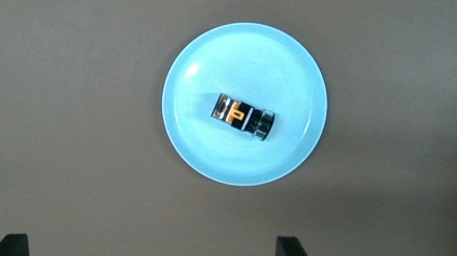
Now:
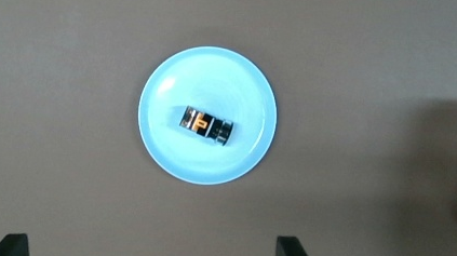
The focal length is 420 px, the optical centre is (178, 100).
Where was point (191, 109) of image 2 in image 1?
[225, 97]
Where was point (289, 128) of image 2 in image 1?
[340, 119]
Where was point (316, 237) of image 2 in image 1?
[370, 248]
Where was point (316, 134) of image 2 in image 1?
[373, 127]
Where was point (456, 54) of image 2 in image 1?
out of view
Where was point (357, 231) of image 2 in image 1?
[420, 243]
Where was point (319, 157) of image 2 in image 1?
[376, 154]
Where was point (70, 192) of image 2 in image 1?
[84, 192]
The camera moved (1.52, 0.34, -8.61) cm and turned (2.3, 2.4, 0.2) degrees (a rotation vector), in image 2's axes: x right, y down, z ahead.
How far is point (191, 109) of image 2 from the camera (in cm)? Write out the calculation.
In image 1: (225, 97)
Lens distortion: small
Corrected for the turn = (225, 97) rotated by (-2.3, -2.4, -0.2) degrees = (207, 114)
Shift in x = 207 - 191 = 16 px
Pixels from centre = 207 - 178 = 29 px
Depth = (focal length * move right - pixels from centre * move ahead) / shift = (420 * 1.52 - 29 * (-8.61)) / 16 = (638.4 - (-249.69)) / 16 = 888.09 / 16 = 55.5 cm
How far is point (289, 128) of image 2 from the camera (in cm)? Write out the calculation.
In image 1: (340, 119)
Lens distortion: small
Corrected for the turn = (340, 119) rotated by (-2.3, -2.4, -0.2) degrees = (321, 135)
Shift in x = 321 - 289 = 32 px
Pixels from centre = 321 - 178 = 143 px
Depth = (focal length * move right - pixels from centre * move ahead) / shift = (420 * 1.52 - 143 * (-8.61)) / 32 = (638.4 - (-1231.23)) / 32 = 1869.63 / 32 = 58.4 cm
